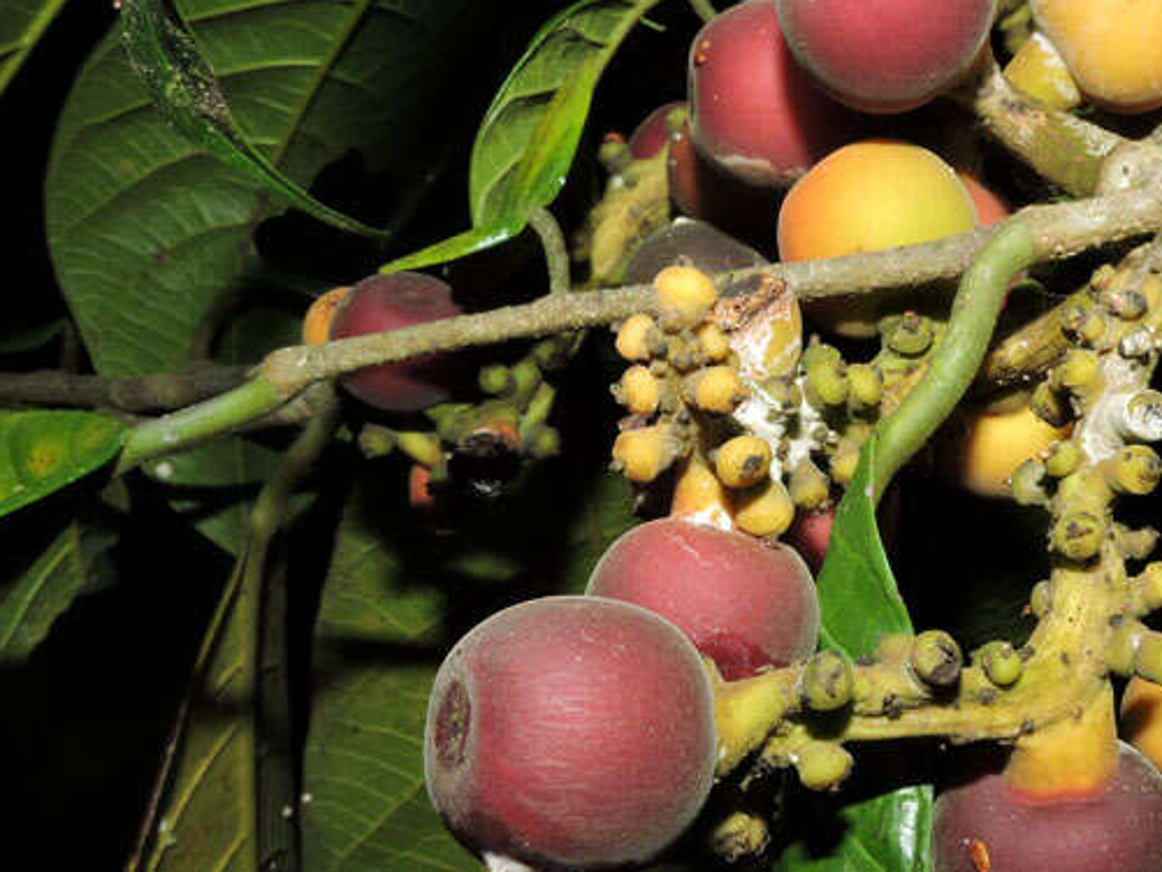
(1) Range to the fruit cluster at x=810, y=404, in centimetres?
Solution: 15.1 centimetres
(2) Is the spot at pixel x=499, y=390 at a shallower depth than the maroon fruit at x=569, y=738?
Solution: no
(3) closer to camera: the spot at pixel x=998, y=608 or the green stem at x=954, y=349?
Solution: the green stem at x=954, y=349
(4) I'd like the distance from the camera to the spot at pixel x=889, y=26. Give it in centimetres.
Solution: 15.7 centimetres
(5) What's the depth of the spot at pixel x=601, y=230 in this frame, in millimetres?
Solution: 197 millimetres
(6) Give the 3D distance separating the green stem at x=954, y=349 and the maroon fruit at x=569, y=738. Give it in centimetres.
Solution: 3.7 centimetres
